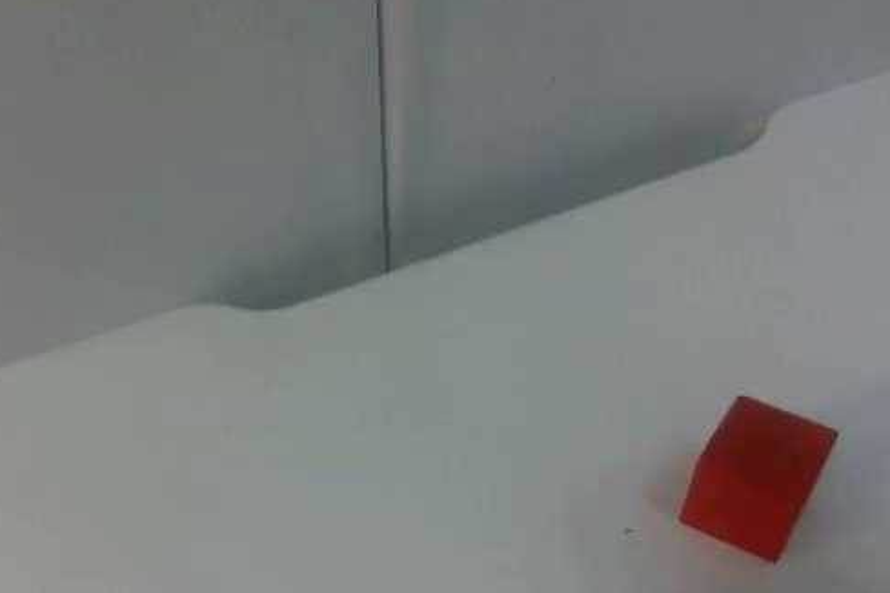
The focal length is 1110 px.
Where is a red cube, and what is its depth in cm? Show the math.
Pixel: (763, 461)
Opposite edges: (724, 542), (784, 411)
Size in pixels = √((784 - 724)² + (542 - 411)²) = 144 px
Real size ≈ 6.8 cm
Depth = focal length × real size / size in pixels = 1110 × 6.8 / 144 = 52.4 cm
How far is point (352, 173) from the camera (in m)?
0.663
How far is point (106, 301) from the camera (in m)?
0.657
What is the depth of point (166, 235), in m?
0.640
